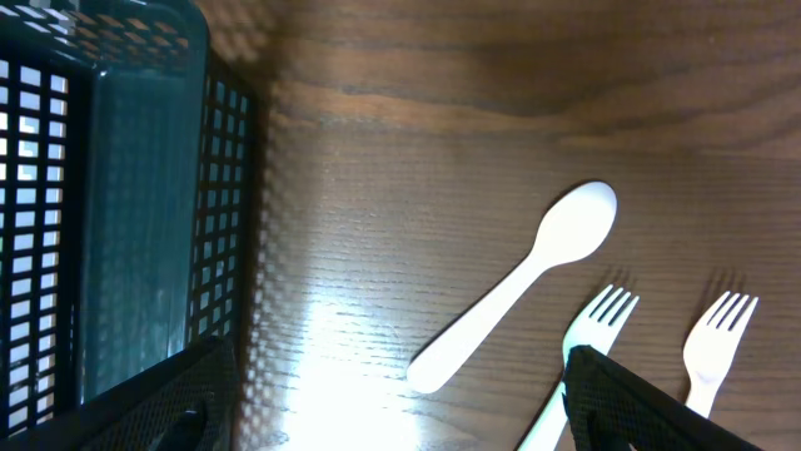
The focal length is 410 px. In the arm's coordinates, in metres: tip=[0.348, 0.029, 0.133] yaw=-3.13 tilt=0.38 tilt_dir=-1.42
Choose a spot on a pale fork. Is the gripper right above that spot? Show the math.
Pale fork: pixel (714, 340)
Going straight down, the gripper lands at: (412, 270)
Gap right in the image ≈ 0.171 m
Gap up in the image ≈ -0.037 m
Image right, in the arm's axes = (cos(yaw), sin(yaw)) = (cos(-3.13), sin(-3.13)) = (-1.000, -0.012)
Image up, in the arm's axes = (-sin(yaw), cos(yaw)) = (0.012, -1.000)
Move = gap right × image right + gap up × image up = 0.171 × (-1.000, -0.012) + (-0.037) × (0.012, -1.000) = (-0.171, 0.035) m
Goal = tip + move = (0.348, 0.029) + (-0.171, 0.035) = (0.177, 0.064) m
Distance to move = √((-0.171)² + 0.035²) = 0.175 m
Lined up (within 0.02 m)? 0.175 ≥ 0.02, so no
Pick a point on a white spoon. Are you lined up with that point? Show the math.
White spoon: pixel (577, 221)
Going straight down, the gripper lands at: (412, 270)
Gap right in the image ≈ 0.092 m
Gap up in the image ≈ 0.029 m
Image right, in the arm's axes = (cos(yaw), sin(yaw)) = (cos(-3.13), sin(-3.13)) = (-1.000, -0.012)
Image up, in the arm's axes = (-sin(yaw), cos(yaw)) = (0.012, -1.000)
Move = gap right × image right + gap up × image up = 0.092 × (-1.000, -0.012) + 0.029 × (0.012, -1.000) = (-0.092, -0.030) m
Goal = tip + move = (0.348, 0.029) + (-0.092, -0.030) = (0.256, -0.001) m
Distance to move = √((-0.092)² + (-0.030)²) = 0.097 m
Lined up (within 0.02 m)? 0.097 ≥ 0.02, so no
